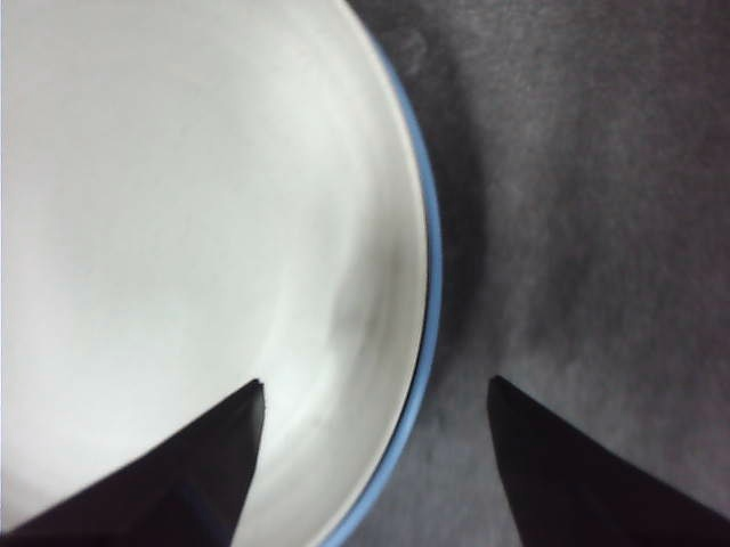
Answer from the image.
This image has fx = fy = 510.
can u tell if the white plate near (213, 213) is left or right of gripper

Left

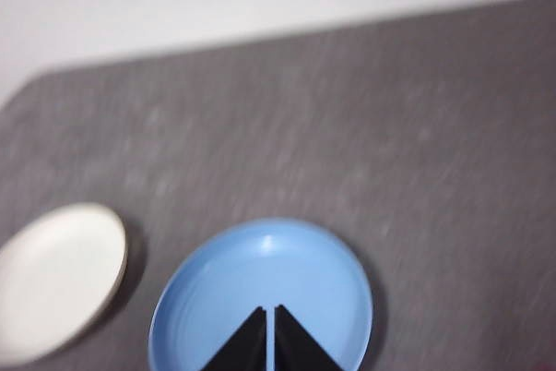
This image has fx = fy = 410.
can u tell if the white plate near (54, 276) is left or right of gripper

Left

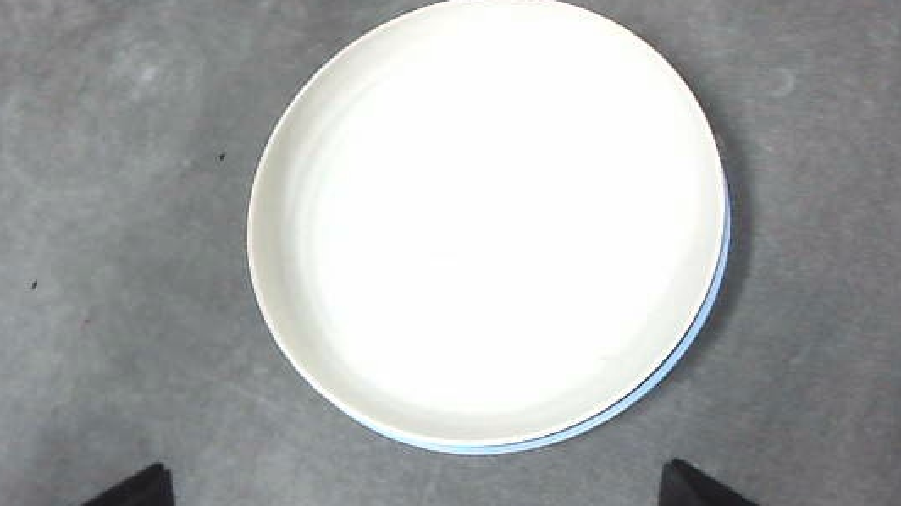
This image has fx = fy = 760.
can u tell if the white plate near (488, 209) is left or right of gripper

Right

